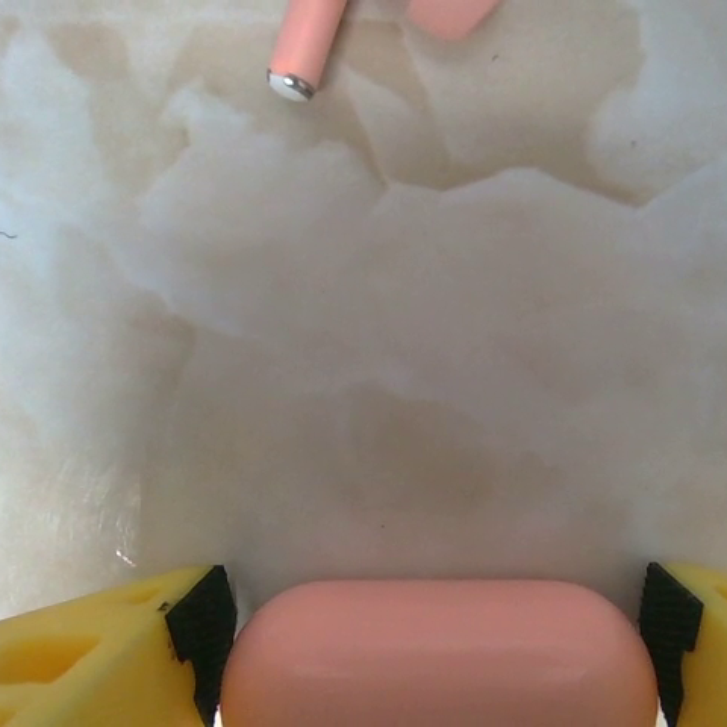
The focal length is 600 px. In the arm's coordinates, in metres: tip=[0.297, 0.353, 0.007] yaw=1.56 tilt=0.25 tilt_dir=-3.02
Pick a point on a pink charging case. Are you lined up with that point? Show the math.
Pink charging case: pixel (438, 659)
Going straight down, the gripper lands at: (439, 594)
Gap right in the picture ≈ 0.001 m
Gap up in the picture ≈ 0.002 m
Picture right, in the arm's axes = (cos(yaw), sin(yaw)) = (cos(1.56), sin(1.56)) = (0.011, 1.000)
Picture up, in the arm's axes = (-sin(yaw), cos(yaw)) = (-1.000, 0.011)
Move = gap right × picture right + gap up × picture up = 0.001 × (0.011, 1.000) + 0.002 × (-1.000, 0.011) = (-0.002, 0.001) m
Target = tip + move = (0.297, 0.353) + (-0.002, 0.001) = (0.295, 0.354) m
Length of the move = √((-0.002)² + 0.001²) = 0.002 m
Lined up (within 0.02 m)? 0.002 < 0.02, so yes
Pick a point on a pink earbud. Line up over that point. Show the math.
Pink earbud: pixel (309, 37)
Going straight down, the gripper lands at: (439, 594)
Gap right in the picture ≈ -0.015 m
Gap up in the picture ≈ 0.078 m
Picture right, in the arm's axes = (cos(yaw), sin(yaw)) = (cos(1.56), sin(1.56)) = (0.011, 1.000)
Picture up, in the arm's axes = (-sin(yaw), cos(yaw)) = (-1.000, 0.011)
Move = gap right × picture right + gap up × picture up = -0.015 × (0.011, 1.000) + 0.078 × (-1.000, 0.011) = (-0.078, -0.014) m
Target = tip + move = (0.297, 0.353) + (-0.078, -0.014) = (0.219, 0.339) m
Length of the move = √((-0.078)² + (-0.014)²) = 0.079 m
Lined up before the move (within 0.02 m)? 0.079 ≥ 0.02, so no
